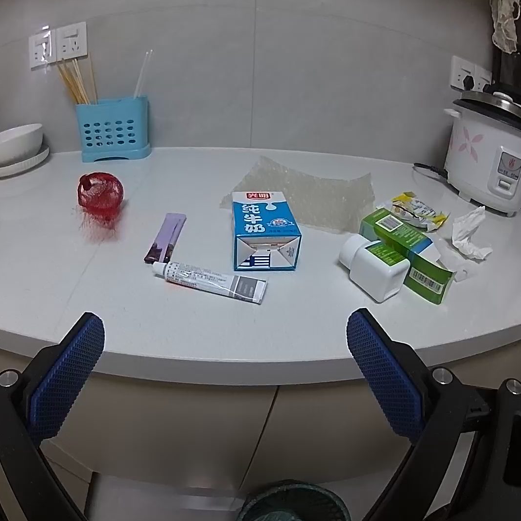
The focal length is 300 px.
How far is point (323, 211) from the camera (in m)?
0.41
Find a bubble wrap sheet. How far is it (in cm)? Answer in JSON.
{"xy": [320, 202], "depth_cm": 43.6}
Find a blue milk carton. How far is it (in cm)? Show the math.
Location: (266, 226)
Opposite edges: (234, 231), (299, 230)
Span in pixels = sqrt((299 - 234)^2 + (231 - 230)^2) = 65 px
Physical span ≈ 6.4 cm
Depth = focal length * physical span / span in pixels = 300 * 6.4 / 65 = 29.5 cm
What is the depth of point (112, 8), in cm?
50.2
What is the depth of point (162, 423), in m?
0.33
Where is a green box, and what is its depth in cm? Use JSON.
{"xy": [429, 279], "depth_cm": 25.2}
